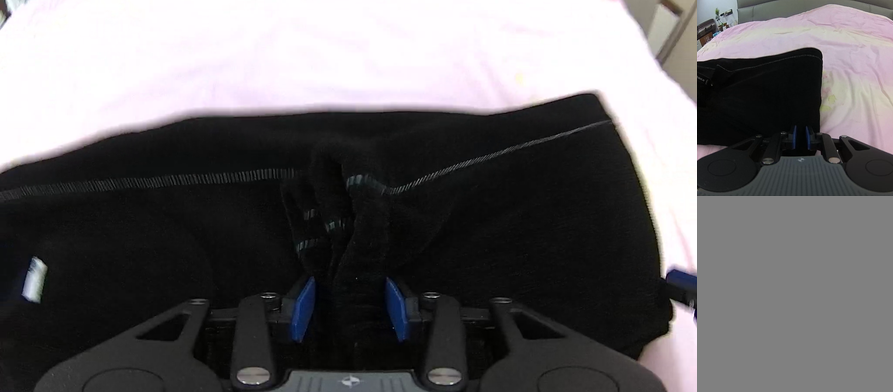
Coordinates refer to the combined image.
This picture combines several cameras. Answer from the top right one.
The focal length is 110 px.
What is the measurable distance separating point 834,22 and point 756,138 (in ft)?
2.476

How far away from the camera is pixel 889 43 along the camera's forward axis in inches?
14.58

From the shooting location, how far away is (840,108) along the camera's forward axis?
17.8cm

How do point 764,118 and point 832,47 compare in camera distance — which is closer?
point 764,118

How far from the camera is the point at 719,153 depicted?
54 mm

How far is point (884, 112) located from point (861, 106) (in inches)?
2.10

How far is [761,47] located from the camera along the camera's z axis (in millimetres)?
417

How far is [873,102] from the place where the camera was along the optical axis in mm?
178

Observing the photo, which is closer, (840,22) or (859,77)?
(859,77)

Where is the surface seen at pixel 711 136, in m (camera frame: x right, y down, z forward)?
(-0.148, 0.065, 0.147)

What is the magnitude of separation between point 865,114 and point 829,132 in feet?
0.251

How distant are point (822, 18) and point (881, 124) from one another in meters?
0.763

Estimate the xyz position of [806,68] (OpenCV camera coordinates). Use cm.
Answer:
(2.0, -5.1, 18.9)

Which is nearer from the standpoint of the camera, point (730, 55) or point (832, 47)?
point (832, 47)

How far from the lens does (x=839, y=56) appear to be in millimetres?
303

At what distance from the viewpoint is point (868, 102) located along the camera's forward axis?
0.180 metres

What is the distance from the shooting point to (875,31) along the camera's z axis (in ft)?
1.503
